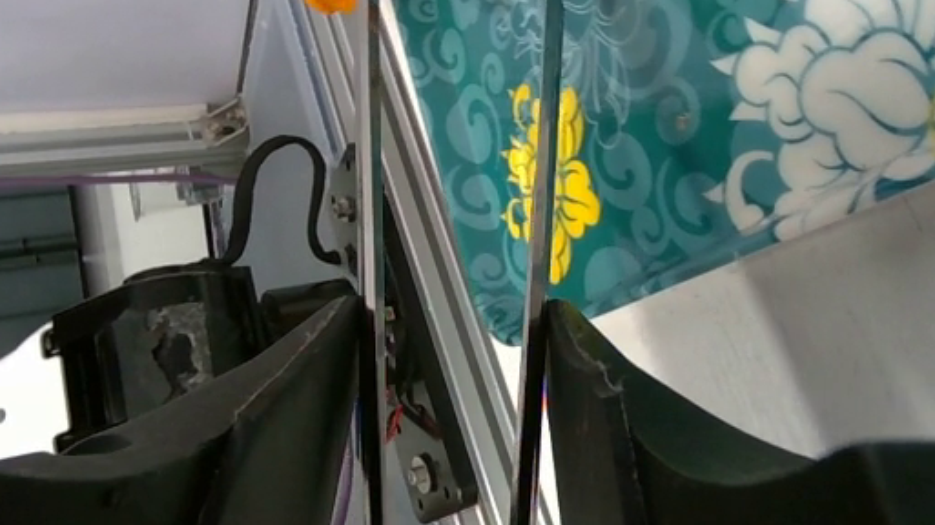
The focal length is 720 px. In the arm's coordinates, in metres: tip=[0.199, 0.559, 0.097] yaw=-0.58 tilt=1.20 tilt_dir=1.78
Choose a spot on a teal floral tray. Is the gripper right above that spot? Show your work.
Teal floral tray: at (813, 2)
Going straight down, the gripper lands at: (658, 282)
Offset right in the image: about 0.031 m
Offset up in the image: about 0.064 m
Image right, in the arm's axes = (cos(yaw), sin(yaw)) = (cos(-0.58), sin(-0.58)) = (0.836, -0.548)
Image up, in the arm's axes = (-sin(yaw), cos(yaw)) = (0.548, 0.836)
Move = offset right * image right + offset up * image up = 0.031 * (0.836, -0.548) + 0.064 * (0.548, 0.836) = (0.061, 0.037) m
New position = tip + move = (0.199, 0.559) + (0.061, 0.037) = (0.260, 0.596) m
Distance to move = sqrt(0.061^2 + 0.037^2) = 0.071 m
Lined up (within 0.02 m)? 0.071 >= 0.02, so no
